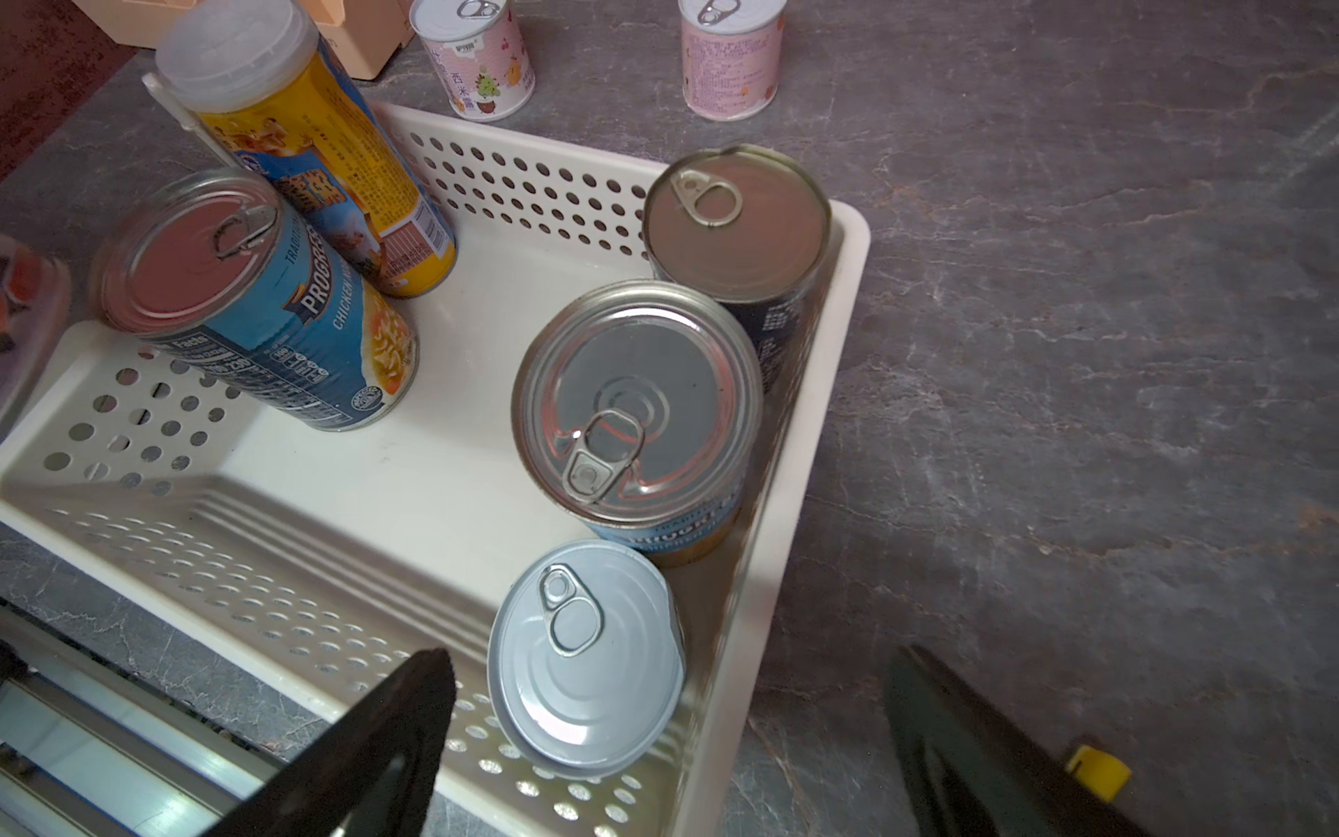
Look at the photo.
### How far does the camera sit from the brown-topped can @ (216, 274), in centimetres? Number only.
20.6

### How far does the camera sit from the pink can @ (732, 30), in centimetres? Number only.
31.2

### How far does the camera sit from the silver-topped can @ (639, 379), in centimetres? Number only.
16.5

